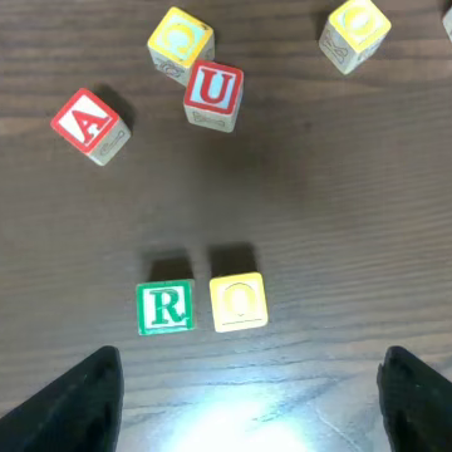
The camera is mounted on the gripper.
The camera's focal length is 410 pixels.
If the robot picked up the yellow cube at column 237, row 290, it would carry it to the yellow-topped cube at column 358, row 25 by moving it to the right in the frame.
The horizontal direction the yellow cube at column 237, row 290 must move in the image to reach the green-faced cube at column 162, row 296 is left.
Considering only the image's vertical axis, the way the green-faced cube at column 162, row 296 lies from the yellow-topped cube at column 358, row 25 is down.
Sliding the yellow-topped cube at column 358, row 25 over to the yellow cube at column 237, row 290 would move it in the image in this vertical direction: down.
